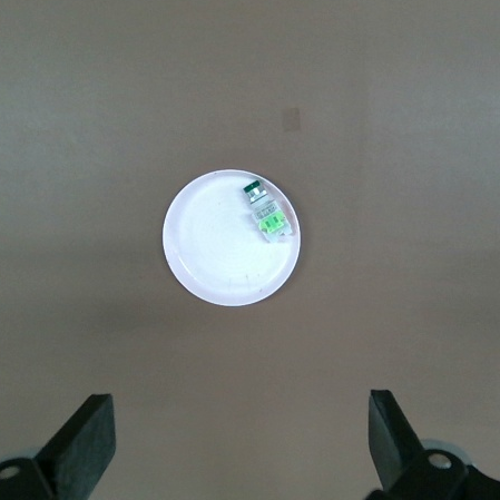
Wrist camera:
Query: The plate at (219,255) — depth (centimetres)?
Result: 59.8
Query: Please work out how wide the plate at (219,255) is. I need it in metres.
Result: 0.186
